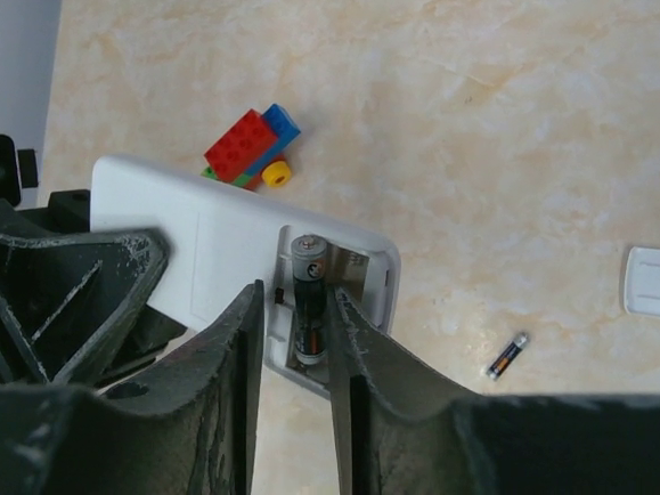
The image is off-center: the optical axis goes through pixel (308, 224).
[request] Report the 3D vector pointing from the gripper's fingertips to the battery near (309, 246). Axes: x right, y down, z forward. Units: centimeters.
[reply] (0.4, -1.4, -1.0)
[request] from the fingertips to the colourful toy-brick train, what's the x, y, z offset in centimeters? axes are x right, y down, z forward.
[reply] (-5.2, -8.0, 29.1)
